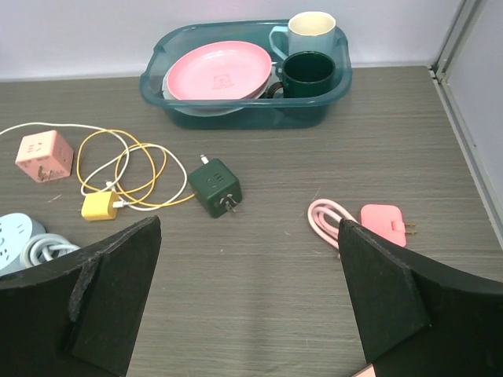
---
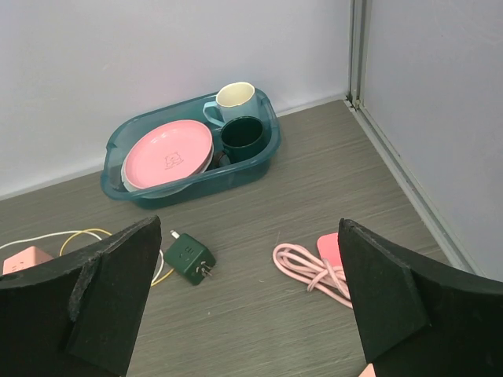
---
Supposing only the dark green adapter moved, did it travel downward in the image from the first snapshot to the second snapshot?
Yes.
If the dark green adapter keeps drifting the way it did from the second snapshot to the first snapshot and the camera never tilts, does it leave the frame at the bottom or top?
Top.
